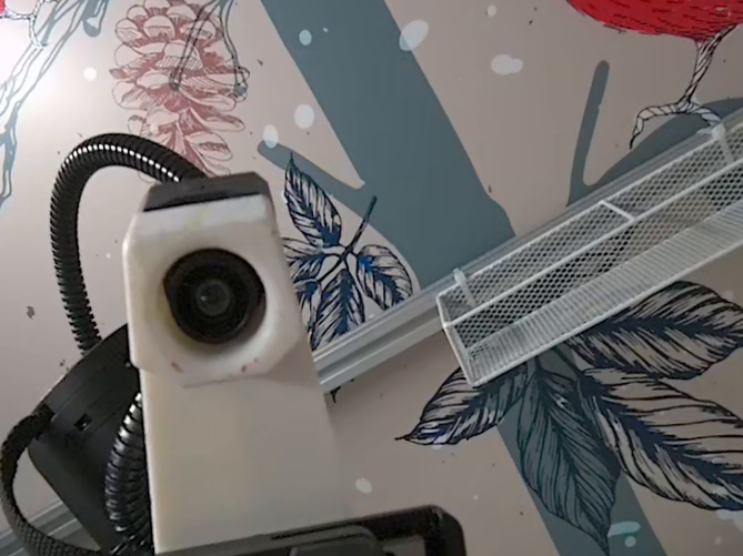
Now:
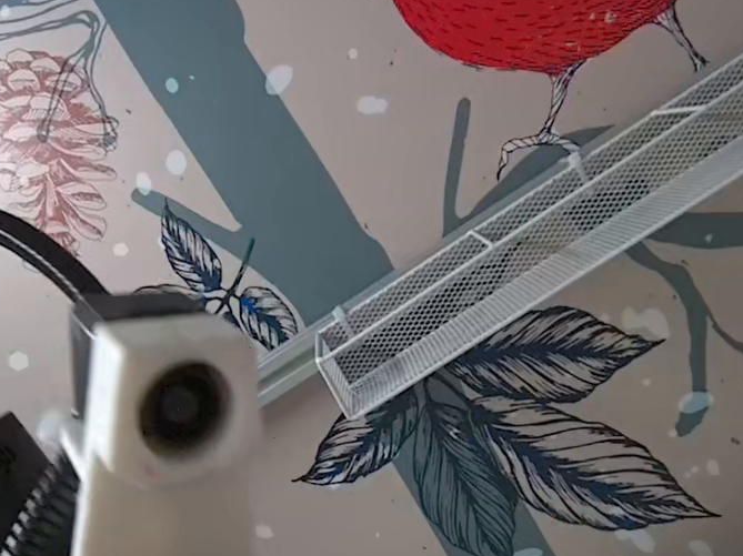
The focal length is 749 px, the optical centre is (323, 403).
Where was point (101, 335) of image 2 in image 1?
moved
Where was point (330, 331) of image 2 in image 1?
[449, 294]
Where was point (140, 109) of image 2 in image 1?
[272, 60]
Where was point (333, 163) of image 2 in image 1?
[462, 123]
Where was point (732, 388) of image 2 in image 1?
out of view
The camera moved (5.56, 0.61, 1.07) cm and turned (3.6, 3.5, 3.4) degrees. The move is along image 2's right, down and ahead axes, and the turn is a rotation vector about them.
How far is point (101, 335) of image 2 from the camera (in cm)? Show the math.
Same point in image 1: it moved, so can't triangulate
Depth by eye ≈ 15.6 cm
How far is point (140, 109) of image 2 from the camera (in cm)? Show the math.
Same point in image 1: (272, 60)
Lens distortion: small, but non-square pixels can throw off triangulation
Depth by eye ≈ 60.2 cm
